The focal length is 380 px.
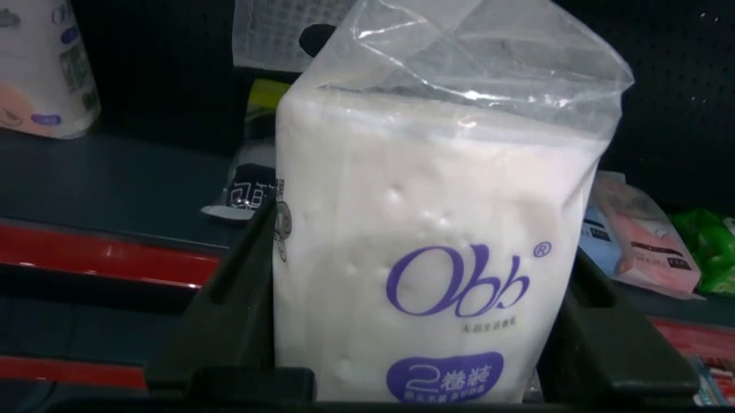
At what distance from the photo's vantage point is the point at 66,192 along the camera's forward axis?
0.371 m

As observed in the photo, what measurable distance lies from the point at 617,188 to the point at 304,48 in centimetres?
50.3

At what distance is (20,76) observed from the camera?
347 millimetres

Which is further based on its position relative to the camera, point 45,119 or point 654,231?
point 654,231

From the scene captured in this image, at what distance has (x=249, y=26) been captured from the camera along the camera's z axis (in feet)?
1.616

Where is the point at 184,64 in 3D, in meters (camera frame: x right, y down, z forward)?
(-0.254, -0.202, 0.526)

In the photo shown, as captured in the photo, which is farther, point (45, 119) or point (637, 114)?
point (637, 114)

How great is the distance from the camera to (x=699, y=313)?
482 millimetres

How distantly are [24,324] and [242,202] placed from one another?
586 mm

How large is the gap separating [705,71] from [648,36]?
0.121 meters

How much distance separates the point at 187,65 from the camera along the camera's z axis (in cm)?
52.7

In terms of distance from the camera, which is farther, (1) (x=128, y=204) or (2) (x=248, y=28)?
(2) (x=248, y=28)

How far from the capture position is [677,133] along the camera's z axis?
609 millimetres

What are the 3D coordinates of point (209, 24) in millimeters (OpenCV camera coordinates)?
(-203, -241, 489)

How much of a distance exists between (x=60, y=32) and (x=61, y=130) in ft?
0.345

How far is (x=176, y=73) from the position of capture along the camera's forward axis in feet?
1.676

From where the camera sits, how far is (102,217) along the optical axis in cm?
36.5

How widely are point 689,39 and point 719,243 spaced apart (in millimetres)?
281

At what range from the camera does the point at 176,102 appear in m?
0.480

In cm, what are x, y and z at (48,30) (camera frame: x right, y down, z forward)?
(-28.1, -15.8, 33.1)

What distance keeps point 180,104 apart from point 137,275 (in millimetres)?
229
